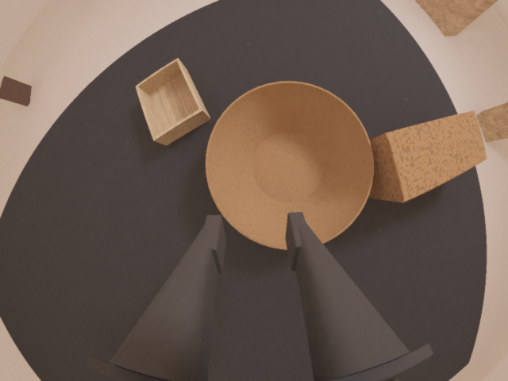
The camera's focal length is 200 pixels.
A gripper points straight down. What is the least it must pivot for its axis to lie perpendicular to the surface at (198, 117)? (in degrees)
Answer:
~89°.
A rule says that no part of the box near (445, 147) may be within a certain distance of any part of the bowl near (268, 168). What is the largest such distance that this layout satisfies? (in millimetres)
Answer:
~5 millimetres.
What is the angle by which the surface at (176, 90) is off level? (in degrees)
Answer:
~0°.
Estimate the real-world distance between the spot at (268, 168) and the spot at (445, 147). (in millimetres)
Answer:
~157 millimetres.
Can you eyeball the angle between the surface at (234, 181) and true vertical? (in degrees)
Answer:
~39°.
